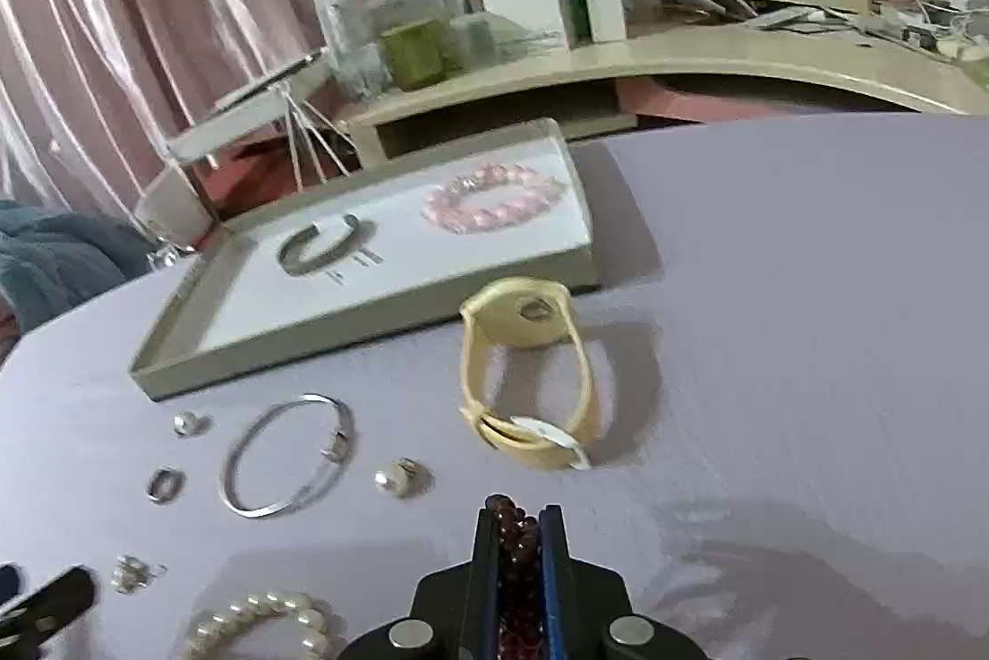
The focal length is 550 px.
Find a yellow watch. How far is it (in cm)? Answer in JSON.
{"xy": [518, 312], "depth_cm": 22.9}
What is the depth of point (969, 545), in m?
0.137
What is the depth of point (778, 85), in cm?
56.6
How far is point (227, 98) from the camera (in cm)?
75.6
